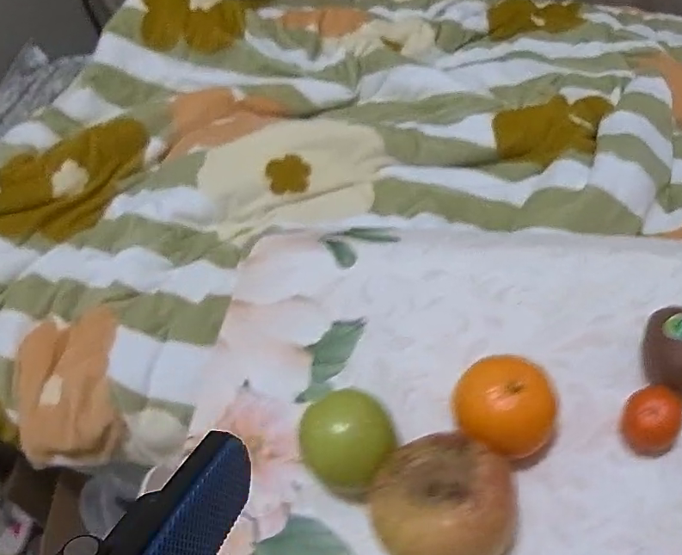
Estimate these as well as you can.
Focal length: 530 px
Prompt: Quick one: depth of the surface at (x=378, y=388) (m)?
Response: 0.325 m.

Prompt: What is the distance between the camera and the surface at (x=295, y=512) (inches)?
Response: 11.2 in.

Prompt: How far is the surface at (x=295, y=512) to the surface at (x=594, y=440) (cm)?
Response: 18.0 cm.

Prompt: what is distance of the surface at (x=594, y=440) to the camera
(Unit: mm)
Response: 272 mm.

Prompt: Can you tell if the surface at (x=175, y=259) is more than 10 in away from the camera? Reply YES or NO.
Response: YES.

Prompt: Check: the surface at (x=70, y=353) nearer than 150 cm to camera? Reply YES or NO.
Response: YES.

